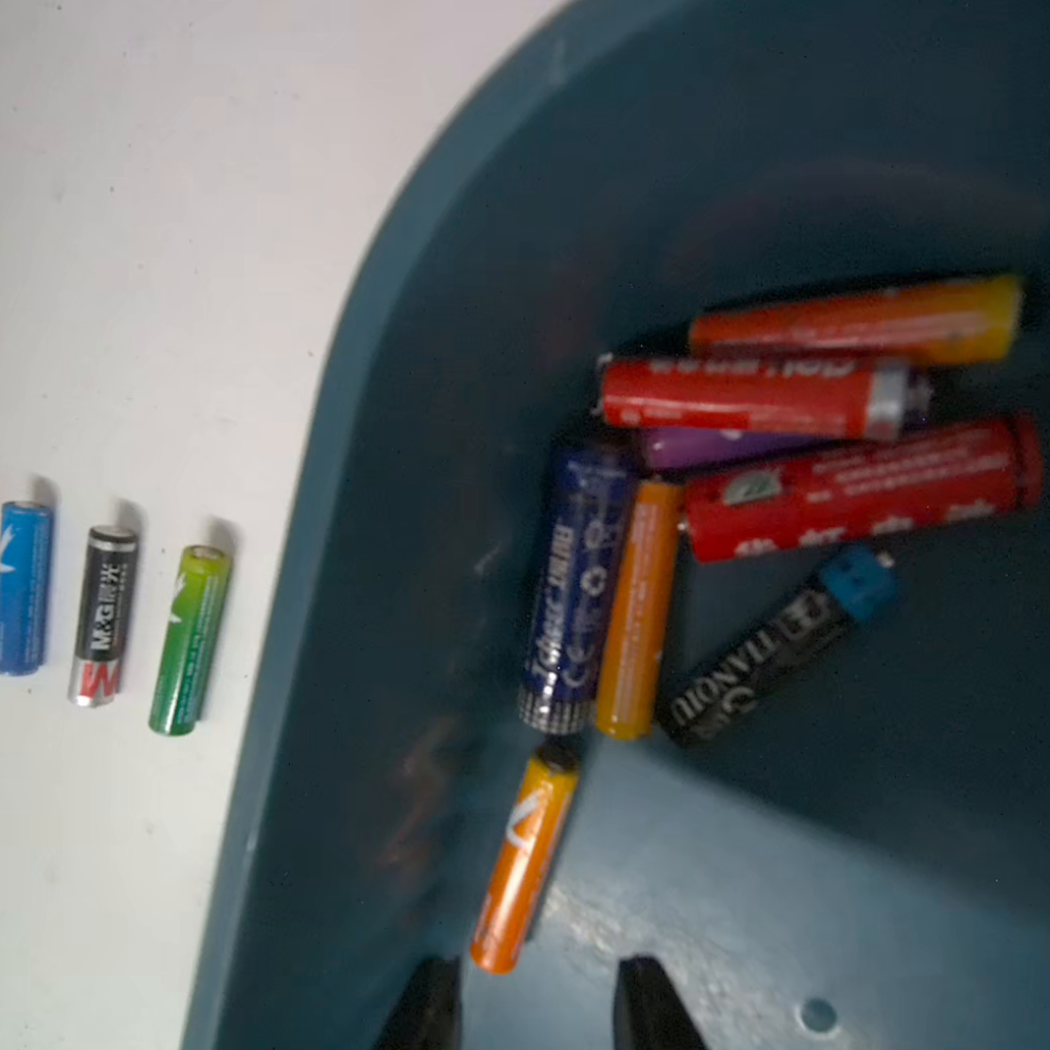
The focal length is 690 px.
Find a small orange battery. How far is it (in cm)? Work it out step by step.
Pixel: (524, 862)
Opposite edges: (488, 972), (563, 746)
Apparent size = √((563 - 488)² + (972 - 746)²) = 238 px
True size ≈ 4.7 cm
Distance from the camera = focal length · true size / apparent size = 690 · 4.7 / 238 = 13.6 cm
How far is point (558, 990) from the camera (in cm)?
13.9
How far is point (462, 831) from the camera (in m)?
0.137
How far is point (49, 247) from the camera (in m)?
0.160
